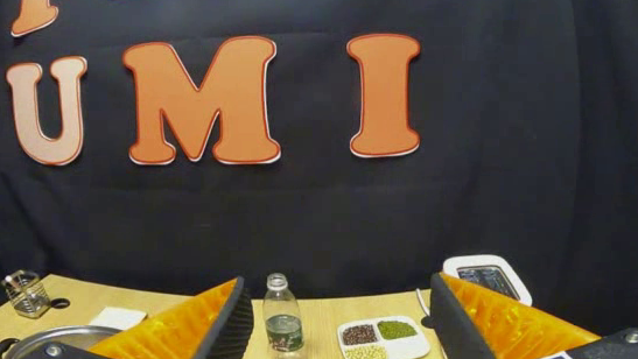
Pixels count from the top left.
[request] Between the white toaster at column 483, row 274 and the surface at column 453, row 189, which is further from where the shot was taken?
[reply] surface at column 453, row 189
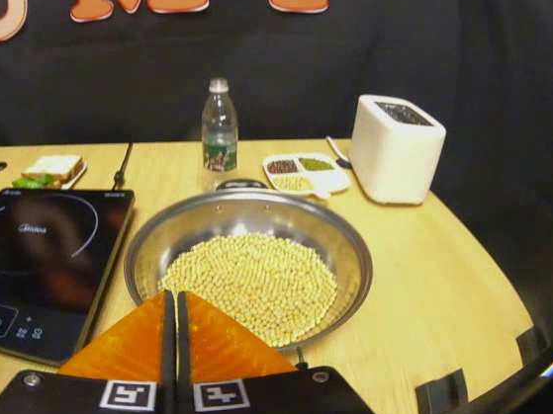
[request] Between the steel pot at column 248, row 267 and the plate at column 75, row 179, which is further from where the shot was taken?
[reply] plate
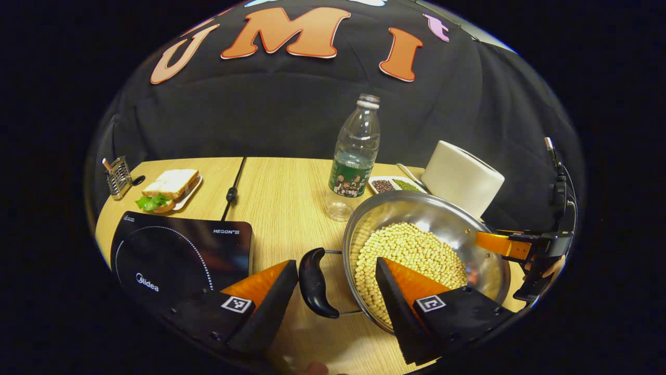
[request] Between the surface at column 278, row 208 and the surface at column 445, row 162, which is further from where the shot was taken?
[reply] surface at column 445, row 162
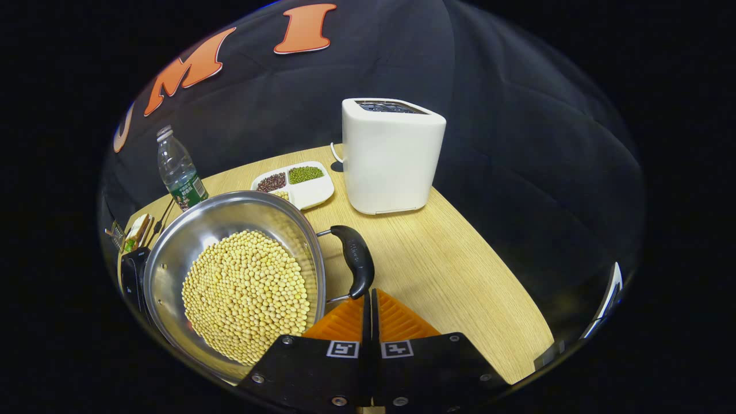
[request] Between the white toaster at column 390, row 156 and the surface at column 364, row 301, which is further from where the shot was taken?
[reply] white toaster at column 390, row 156
